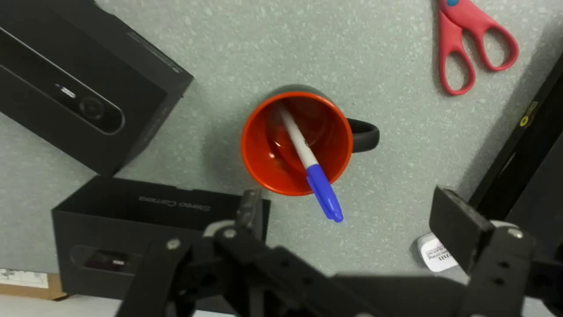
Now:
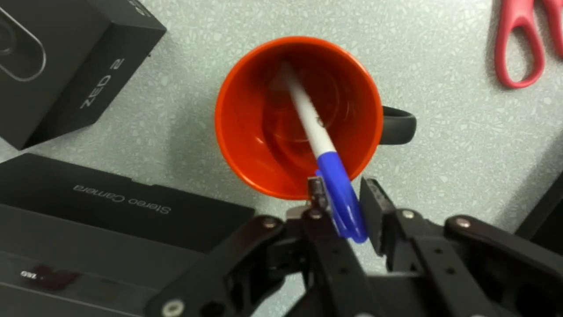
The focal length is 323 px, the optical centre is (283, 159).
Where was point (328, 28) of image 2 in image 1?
[313, 65]
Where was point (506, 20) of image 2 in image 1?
[443, 48]
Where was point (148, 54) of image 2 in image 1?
[182, 96]
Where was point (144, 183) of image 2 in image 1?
[186, 189]
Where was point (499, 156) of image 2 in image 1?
[451, 145]
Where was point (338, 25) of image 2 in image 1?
[320, 61]
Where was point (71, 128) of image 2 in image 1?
[134, 157]
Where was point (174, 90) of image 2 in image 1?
[202, 119]
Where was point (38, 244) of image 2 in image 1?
[125, 241]
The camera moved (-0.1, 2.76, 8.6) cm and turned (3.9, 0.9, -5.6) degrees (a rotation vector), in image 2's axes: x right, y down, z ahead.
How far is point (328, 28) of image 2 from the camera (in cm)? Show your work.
Same point in image 1: (313, 65)
Lens distortion: small
With the camera's turn undone = (313, 65) rotated by (-3.9, -0.9, 5.6) degrees = (315, 92)
Shift in y = 92 - 28 = 64 px
Pixels from centre = 92 - 159 = -67 px
Depth = (focal length × move down - pixels from centre × move ahead) / shift = (323 × 2.76 - (-67) × 8.6) / 64 = (891.48 - (-576.2)) / 64 = 1467.68 / 64 = 22.9 cm
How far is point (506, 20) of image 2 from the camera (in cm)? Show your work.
Same point in image 1: (443, 48)
Lens distortion: small
With the camera's turn undone = (443, 48) rotated by (-3.9, -0.9, 5.6) degrees = (442, 88)
Shift in y = 88 - 20 = 68 px
Pixels from centre = 88 - 159 = -71 px
Depth = (focal length × move down - pixels from centre × move ahead) / shift = (323 × 2.76 - (-71) × 8.6) / 68 = (891.48 - (-610.6)) / 68 = 1502.08 / 68 = 22.1 cm
